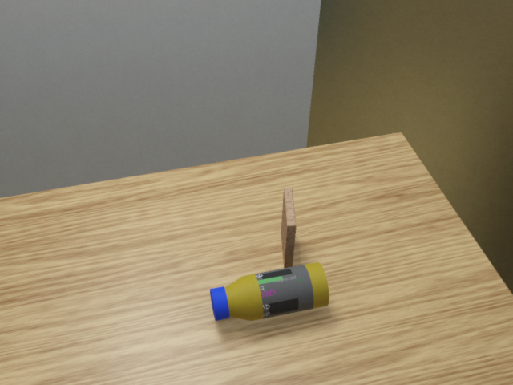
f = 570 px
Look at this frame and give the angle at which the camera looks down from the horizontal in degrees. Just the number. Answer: 45
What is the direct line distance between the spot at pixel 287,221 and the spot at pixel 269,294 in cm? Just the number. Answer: 7
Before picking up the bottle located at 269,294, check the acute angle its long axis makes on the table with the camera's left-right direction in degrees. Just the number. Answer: 13
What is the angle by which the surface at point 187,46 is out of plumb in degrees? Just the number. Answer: 0
